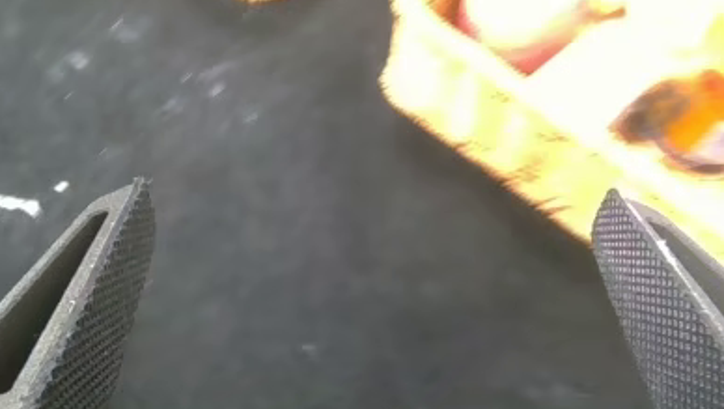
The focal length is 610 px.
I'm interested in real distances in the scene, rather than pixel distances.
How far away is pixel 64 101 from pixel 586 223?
0.307m

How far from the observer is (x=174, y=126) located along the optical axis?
354 millimetres

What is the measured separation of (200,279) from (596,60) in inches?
9.45

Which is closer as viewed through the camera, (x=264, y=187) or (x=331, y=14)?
(x=264, y=187)

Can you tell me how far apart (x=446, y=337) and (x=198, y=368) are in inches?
4.80

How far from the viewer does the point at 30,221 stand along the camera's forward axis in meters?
0.318

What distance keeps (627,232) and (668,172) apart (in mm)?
258

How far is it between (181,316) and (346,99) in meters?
0.161

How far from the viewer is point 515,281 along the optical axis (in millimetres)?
317

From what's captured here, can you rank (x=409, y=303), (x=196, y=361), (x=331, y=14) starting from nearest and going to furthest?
(x=196, y=361) → (x=409, y=303) → (x=331, y=14)

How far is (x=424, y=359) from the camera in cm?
29.3

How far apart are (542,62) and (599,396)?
0.182 meters

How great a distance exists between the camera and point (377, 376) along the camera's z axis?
0.288 m

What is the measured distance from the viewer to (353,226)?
327 mm

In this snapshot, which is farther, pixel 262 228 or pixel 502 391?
pixel 262 228

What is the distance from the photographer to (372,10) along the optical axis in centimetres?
40.8

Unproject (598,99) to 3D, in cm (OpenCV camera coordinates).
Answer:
(12.2, -5.4, 32.4)

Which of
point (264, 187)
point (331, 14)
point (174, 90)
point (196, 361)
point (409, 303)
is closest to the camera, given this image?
point (196, 361)

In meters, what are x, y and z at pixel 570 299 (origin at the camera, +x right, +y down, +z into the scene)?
(0.106, 0.049, 0.313)

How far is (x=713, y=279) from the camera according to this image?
101 millimetres

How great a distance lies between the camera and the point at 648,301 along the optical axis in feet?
0.356

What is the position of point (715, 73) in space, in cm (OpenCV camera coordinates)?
(16.5, -6.1, 29.4)

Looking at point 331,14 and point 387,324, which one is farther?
point 331,14
